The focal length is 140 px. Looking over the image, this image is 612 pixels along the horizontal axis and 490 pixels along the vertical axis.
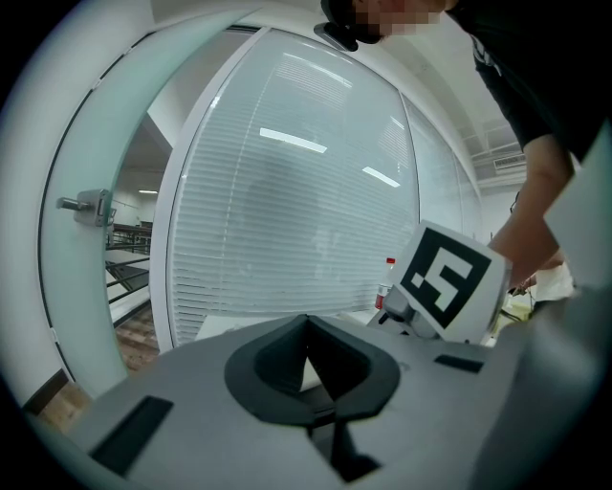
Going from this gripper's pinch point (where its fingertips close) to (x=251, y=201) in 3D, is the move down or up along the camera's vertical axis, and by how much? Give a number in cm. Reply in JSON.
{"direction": "up", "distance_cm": 18.9}

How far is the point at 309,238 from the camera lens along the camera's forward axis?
49.9cm

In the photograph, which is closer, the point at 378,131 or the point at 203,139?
the point at 203,139

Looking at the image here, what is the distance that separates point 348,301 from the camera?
1.855 feet

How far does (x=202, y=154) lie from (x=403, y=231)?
933 mm

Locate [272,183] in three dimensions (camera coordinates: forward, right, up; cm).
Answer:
(44.9, -11.3, 20.2)

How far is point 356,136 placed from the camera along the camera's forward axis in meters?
0.57

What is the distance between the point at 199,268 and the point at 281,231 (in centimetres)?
28.4

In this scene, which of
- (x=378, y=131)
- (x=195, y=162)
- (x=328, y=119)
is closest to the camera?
(x=195, y=162)

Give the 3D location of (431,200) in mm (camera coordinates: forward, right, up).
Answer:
(810, 889, 311)

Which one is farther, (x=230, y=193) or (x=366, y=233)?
(x=366, y=233)

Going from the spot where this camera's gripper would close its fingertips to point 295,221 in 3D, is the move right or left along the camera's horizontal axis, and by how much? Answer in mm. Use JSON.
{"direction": "left", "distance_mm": 42}

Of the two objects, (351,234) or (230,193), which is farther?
(351,234)

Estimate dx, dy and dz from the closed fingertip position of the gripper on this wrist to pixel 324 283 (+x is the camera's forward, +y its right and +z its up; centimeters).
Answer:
(41.5, 6.1, -9.4)

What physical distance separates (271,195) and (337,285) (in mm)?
409

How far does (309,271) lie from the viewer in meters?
0.50

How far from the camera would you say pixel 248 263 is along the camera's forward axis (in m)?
0.43

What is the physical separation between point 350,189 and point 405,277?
1.740 ft

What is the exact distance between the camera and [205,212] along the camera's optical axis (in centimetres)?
38.1

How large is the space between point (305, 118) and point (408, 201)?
0.68m

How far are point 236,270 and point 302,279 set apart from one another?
0.22 meters

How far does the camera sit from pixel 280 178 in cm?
45.8

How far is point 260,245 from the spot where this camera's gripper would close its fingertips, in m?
0.37

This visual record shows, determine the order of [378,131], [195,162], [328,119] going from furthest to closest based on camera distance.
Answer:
1. [378,131]
2. [328,119]
3. [195,162]

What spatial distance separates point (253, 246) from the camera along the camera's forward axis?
0.44m

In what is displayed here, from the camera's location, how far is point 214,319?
37.7 centimetres

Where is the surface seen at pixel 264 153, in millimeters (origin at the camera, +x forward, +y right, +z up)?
(436, -142, 310)
